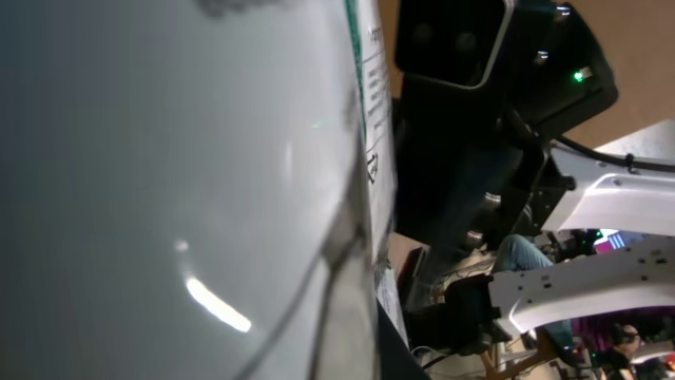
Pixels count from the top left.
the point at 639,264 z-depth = 34.4 cm
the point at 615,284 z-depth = 34.9 cm
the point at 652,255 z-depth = 34.2 cm
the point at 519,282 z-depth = 40.9 cm
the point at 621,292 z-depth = 34.7 cm
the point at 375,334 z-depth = 7.0 cm
